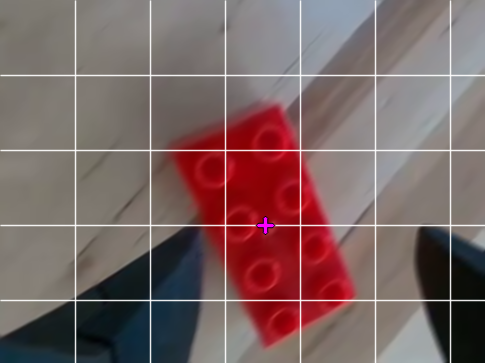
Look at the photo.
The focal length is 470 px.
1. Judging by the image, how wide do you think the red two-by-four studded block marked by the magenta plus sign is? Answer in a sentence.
The red two-by-four studded block marked by the magenta plus sign is approximately 0.032 m in width.
